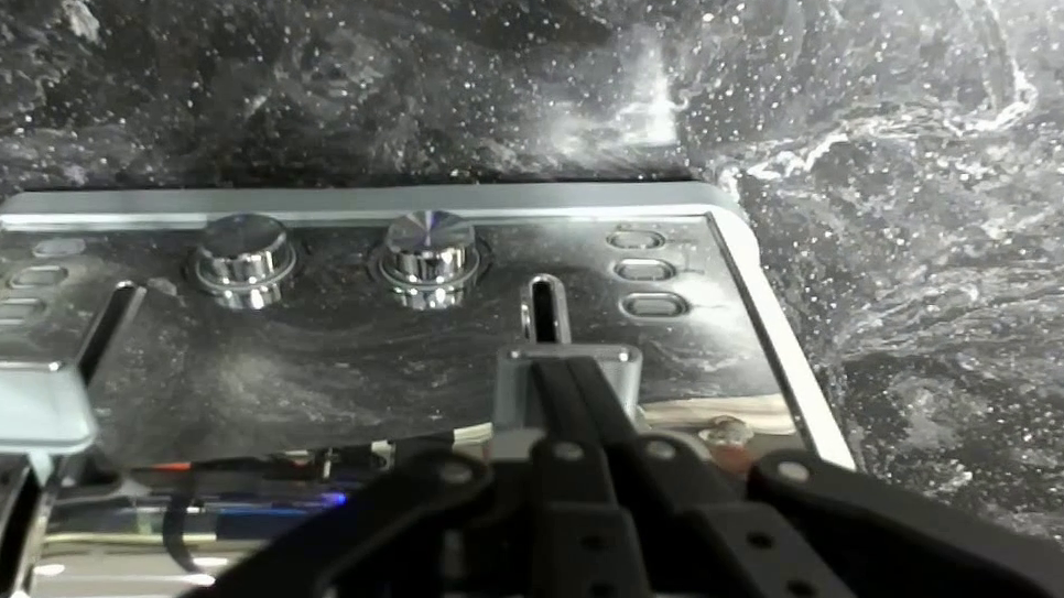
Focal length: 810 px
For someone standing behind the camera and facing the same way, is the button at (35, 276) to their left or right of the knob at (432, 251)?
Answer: left
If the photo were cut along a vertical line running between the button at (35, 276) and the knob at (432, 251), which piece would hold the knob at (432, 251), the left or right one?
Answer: right
